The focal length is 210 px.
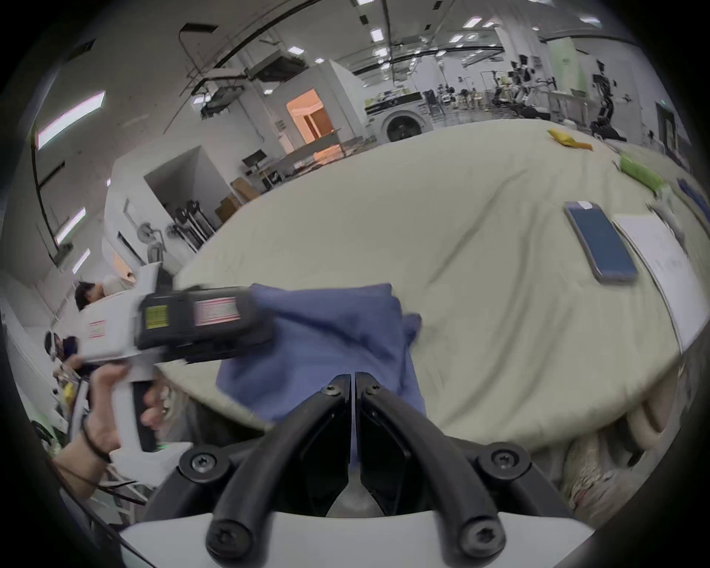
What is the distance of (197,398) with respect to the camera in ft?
0.819

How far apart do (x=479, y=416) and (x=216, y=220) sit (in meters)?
7.100

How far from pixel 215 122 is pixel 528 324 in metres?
7.387

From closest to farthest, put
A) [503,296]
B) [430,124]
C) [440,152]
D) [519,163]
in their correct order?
[503,296] < [519,163] < [440,152] < [430,124]

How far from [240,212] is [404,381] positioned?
4.472ft

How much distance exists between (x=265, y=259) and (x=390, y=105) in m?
2.037

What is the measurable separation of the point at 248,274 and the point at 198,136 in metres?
6.320

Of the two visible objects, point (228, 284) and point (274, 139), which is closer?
point (228, 284)

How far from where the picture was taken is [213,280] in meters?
0.512

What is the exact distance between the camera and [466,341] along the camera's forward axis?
167mm

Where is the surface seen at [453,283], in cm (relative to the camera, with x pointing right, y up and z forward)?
(10.8, 0.2, 21.5)

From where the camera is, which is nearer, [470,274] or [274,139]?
[470,274]

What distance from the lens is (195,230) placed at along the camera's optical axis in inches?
141.00

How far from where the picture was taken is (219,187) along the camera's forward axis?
4584 millimetres

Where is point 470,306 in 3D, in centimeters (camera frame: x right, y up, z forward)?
(11.4, -2.2, 18.8)

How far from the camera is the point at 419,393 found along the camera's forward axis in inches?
6.14

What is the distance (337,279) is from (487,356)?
0.214m

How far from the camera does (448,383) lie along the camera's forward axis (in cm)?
15.1

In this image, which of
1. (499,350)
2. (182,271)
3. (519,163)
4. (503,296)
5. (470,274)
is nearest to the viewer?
(499,350)

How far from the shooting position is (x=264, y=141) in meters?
5.339

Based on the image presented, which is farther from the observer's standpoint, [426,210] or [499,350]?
[426,210]

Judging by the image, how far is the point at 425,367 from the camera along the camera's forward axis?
0.555 feet

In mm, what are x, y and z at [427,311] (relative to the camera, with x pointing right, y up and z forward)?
(74, -28, 207)
